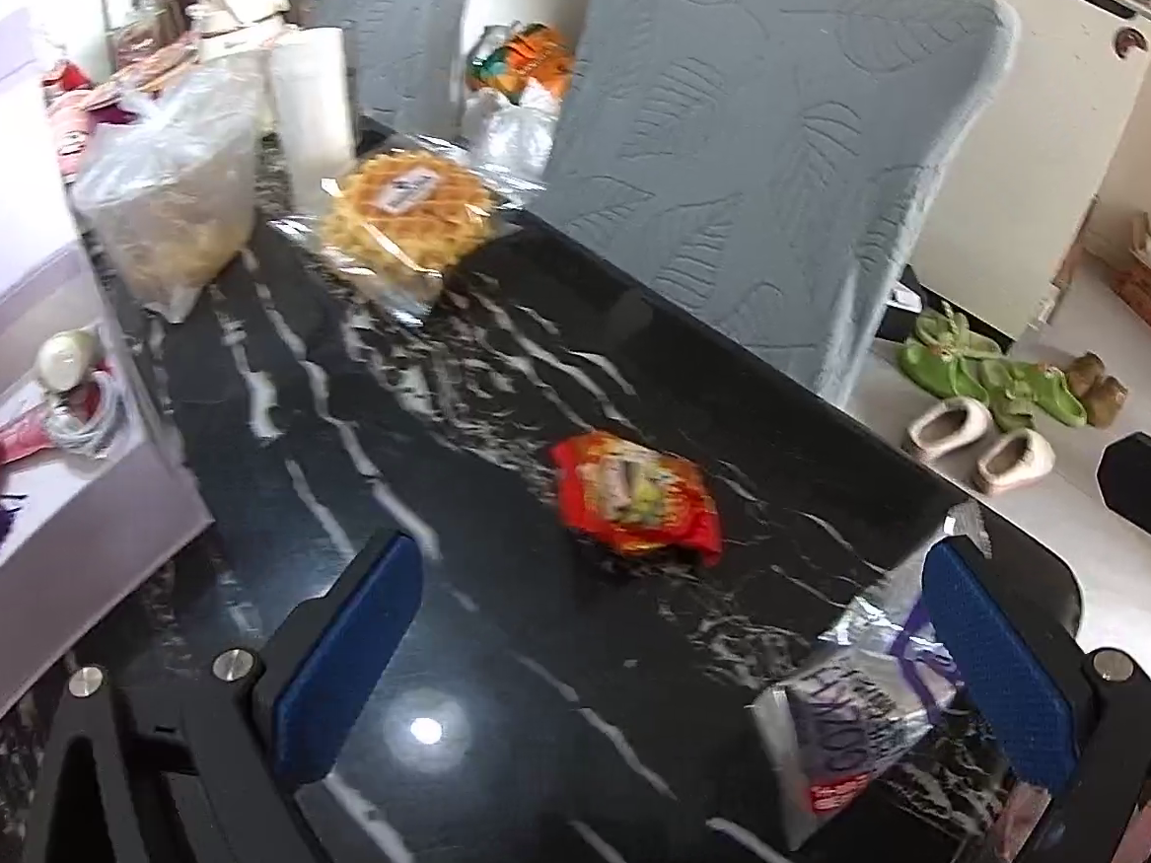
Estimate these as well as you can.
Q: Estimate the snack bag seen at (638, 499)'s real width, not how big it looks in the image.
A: About 3.8 centimeters
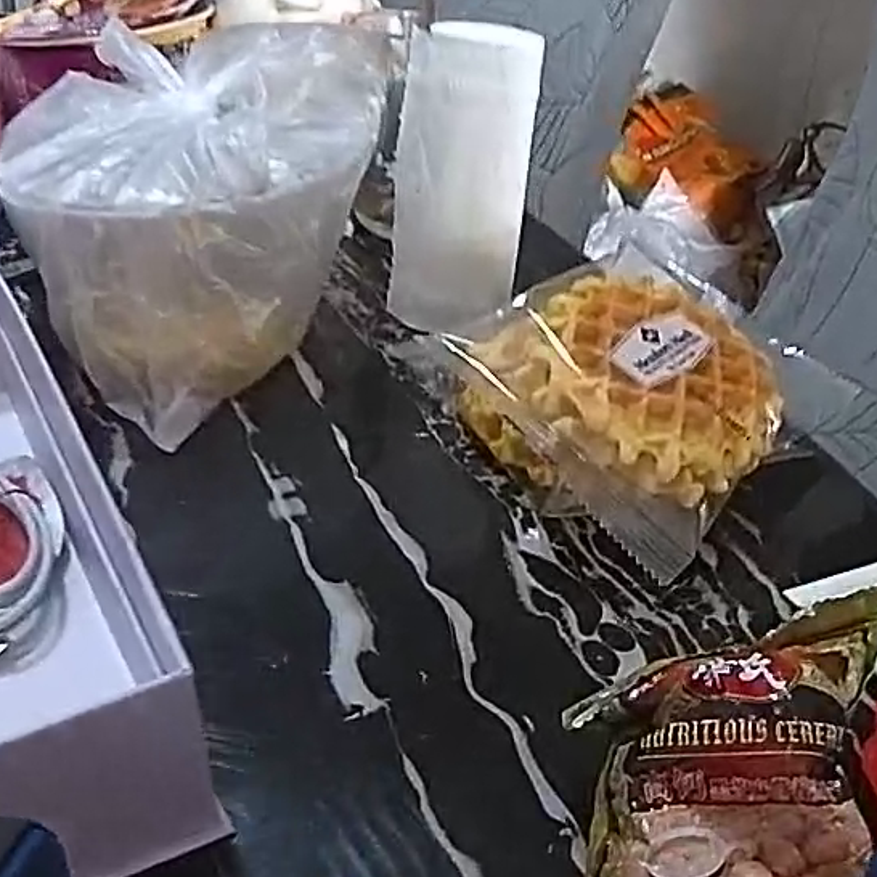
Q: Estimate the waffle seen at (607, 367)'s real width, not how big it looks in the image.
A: About 10.4 centimeters
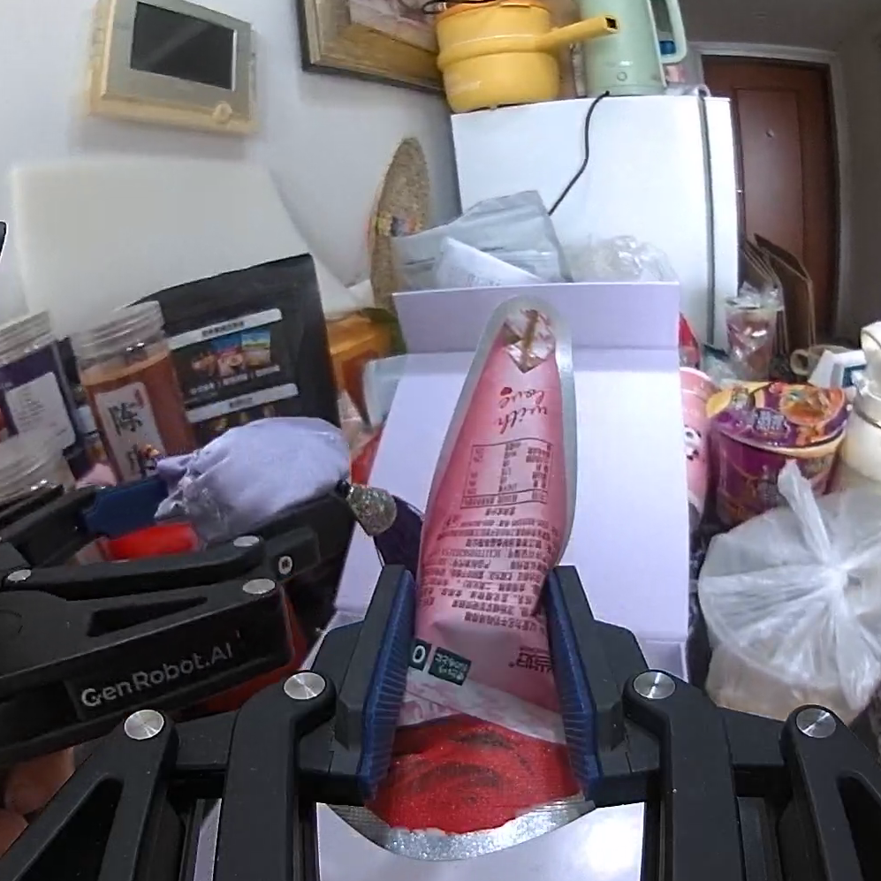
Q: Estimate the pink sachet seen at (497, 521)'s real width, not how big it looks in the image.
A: About 3.5 centimeters
